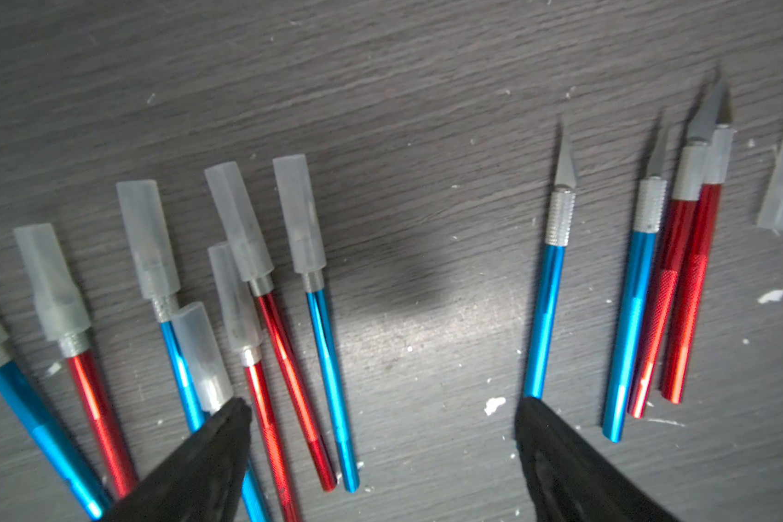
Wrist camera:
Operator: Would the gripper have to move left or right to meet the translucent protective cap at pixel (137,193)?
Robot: Left.
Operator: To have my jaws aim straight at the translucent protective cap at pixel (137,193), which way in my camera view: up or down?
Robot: Up.
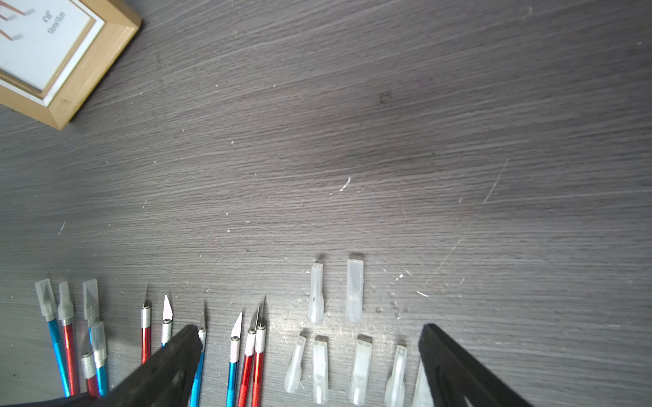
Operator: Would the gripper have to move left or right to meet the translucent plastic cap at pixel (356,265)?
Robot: Right.
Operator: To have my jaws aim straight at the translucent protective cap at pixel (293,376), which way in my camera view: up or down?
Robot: Down.
